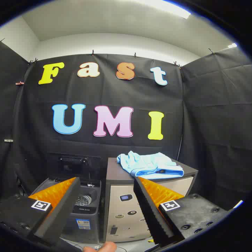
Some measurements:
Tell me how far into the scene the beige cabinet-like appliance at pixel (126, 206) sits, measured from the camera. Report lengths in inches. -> 13.9
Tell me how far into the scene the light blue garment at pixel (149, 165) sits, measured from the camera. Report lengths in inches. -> 17.1
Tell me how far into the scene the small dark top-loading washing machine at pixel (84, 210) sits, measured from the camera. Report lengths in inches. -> 14.2
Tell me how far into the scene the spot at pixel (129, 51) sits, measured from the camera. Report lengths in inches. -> 45.0
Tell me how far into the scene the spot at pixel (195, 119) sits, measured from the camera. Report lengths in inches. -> 38.6
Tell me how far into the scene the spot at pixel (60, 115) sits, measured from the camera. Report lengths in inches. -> 36.3
